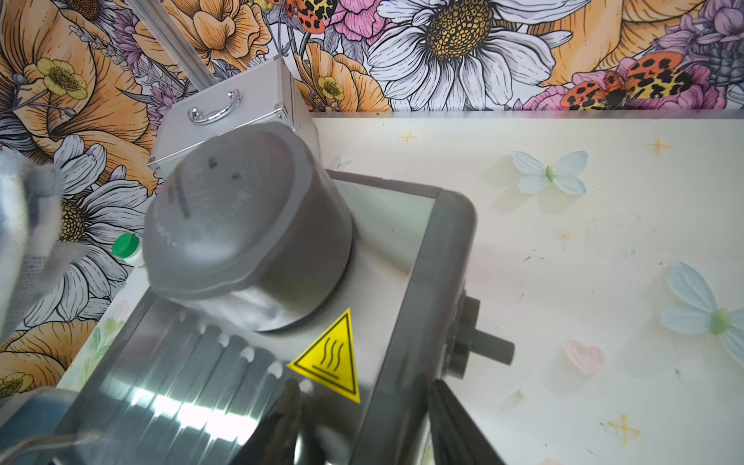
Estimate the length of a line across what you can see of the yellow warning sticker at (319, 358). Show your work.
Physical span: about 2.8 cm
Edge pixels: (290, 362), (354, 355)
Span in the image = sqrt((354 - 290)^2 + (362 - 355)^2) = 64 px
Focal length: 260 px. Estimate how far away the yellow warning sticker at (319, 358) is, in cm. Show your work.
Distance = focal length * physical span / span in the image = 260 * 2.8 / 64 = 11.4 cm
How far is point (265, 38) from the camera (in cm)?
55.4
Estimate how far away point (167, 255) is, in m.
0.087
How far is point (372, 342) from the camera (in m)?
0.104
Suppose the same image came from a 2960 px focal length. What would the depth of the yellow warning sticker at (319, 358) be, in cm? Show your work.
Distance = focal length * physical span / span in the image = 2960 * 2.8 / 64 = 129.5 cm
